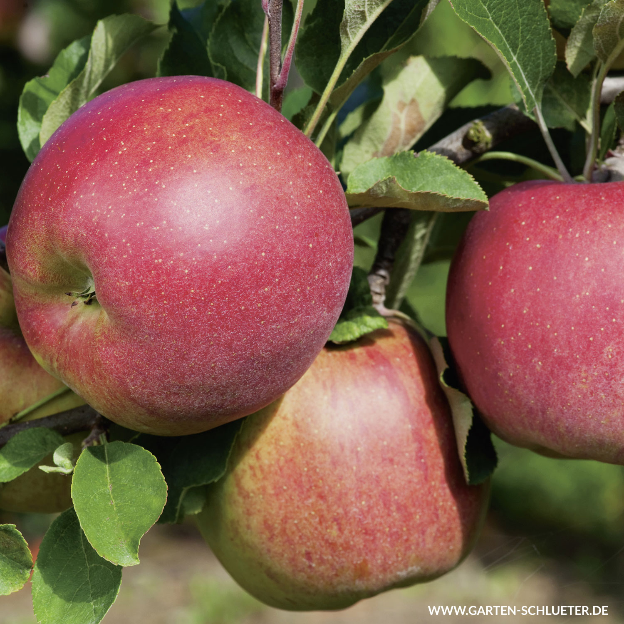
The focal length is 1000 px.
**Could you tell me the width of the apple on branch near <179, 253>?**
Around 3.0 inches, I'd say.

